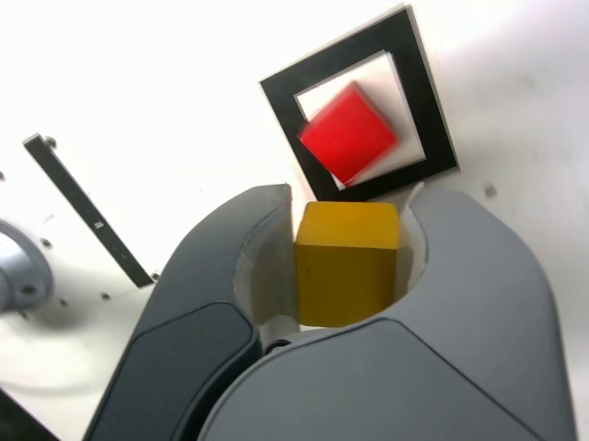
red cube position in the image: x=348, y=133
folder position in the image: Folder not found.
